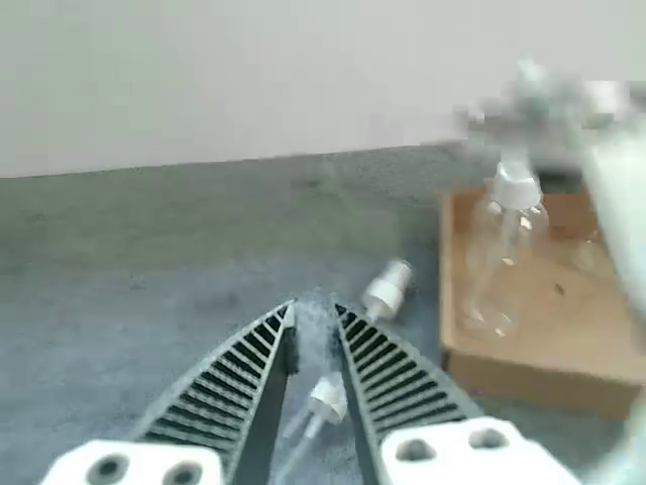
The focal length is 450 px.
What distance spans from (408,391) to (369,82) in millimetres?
386

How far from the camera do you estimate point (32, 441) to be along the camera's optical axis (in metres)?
0.27

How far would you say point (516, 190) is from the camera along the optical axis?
8.93 inches

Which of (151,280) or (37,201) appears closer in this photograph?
(151,280)

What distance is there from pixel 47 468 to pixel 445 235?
0.28 meters

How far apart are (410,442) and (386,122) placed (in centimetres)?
41.3

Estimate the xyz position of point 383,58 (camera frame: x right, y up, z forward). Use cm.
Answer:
(5.5, 16.8, 41.9)

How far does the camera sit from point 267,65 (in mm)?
422

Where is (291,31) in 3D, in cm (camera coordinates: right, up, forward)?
(-2.8, 18.6, 40.4)

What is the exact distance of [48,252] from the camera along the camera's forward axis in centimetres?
39.5

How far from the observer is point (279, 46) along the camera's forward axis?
41.2 centimetres

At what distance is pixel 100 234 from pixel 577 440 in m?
0.39

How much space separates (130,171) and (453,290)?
13.77 inches

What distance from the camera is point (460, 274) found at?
33.6 centimetres

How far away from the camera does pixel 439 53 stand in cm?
41.6

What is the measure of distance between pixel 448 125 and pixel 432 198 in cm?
10.2

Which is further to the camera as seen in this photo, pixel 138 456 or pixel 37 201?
pixel 37 201

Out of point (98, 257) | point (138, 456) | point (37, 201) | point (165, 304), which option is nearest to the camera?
point (138, 456)

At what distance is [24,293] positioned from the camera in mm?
361

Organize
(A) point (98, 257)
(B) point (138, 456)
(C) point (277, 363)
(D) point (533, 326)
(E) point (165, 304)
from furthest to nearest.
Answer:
(A) point (98, 257), (E) point (165, 304), (D) point (533, 326), (C) point (277, 363), (B) point (138, 456)

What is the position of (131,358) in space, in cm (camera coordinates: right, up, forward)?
(-12.8, -7.8, 30.7)

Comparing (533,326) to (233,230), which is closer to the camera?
(533,326)

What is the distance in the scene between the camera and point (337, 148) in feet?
1.56
